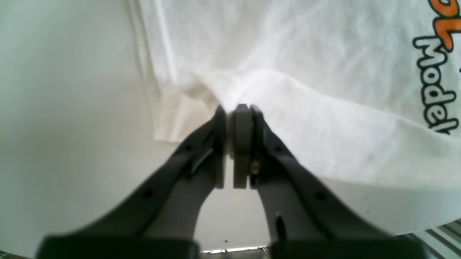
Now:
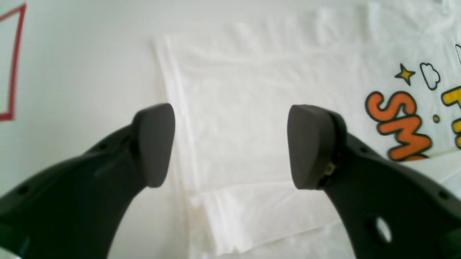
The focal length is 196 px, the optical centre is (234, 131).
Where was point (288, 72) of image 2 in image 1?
out of view
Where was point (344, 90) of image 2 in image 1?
out of view
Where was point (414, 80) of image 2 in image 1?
out of view
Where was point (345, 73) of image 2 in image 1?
out of view
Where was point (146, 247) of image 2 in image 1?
[88, 72]
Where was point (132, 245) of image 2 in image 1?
[72, 70]
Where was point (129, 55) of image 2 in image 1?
out of view
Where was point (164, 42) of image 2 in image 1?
out of view
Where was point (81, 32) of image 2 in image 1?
out of view
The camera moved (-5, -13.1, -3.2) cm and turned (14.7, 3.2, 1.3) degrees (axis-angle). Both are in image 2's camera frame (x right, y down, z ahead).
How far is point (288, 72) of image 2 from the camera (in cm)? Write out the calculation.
In image 1: out of view, so can't triangulate
Estimated depth ≈ 23.5 cm
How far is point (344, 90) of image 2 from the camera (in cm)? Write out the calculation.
In image 1: out of view, so can't triangulate
Estimated depth ≈ 23.3 cm
